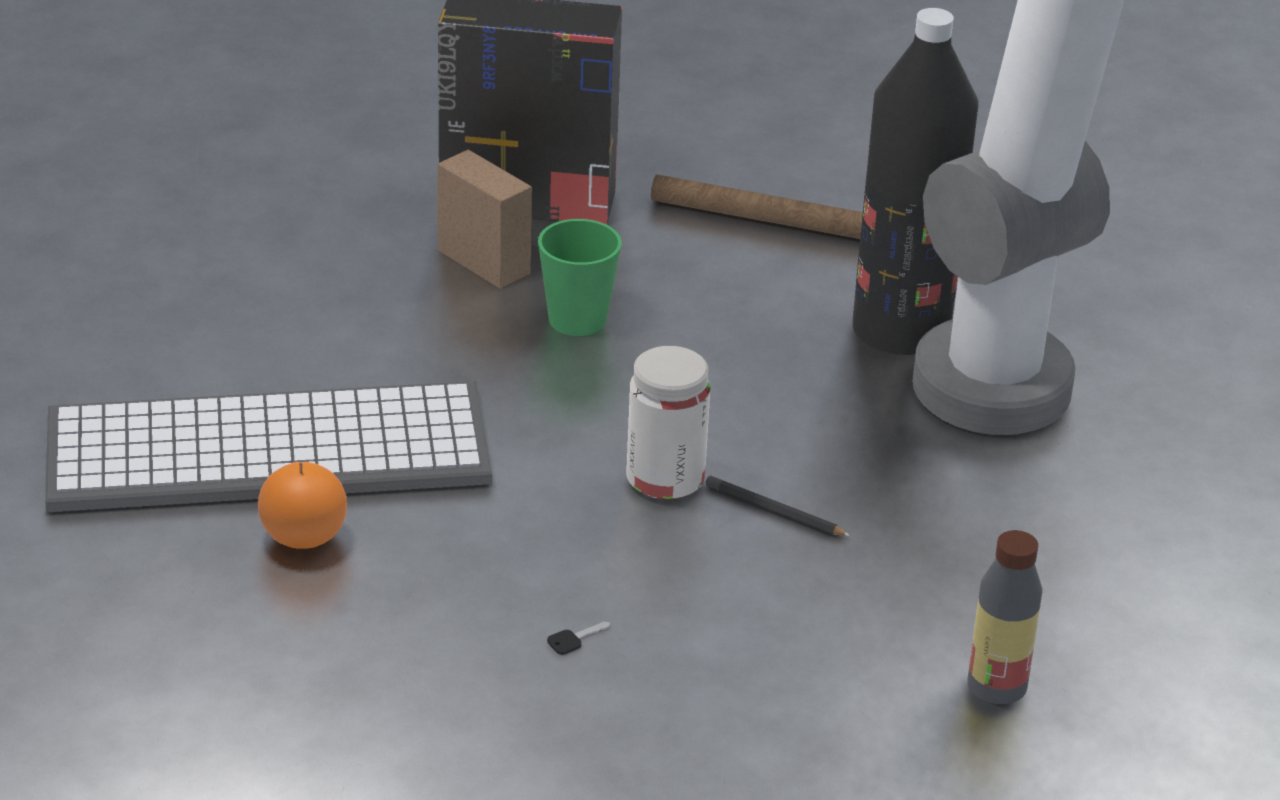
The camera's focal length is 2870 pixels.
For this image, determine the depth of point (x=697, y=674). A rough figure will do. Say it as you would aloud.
two hundred sixteen centimetres
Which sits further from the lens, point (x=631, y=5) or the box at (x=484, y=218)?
point (x=631, y=5)
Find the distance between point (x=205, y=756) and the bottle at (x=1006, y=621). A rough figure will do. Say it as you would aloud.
fifty-nine centimetres
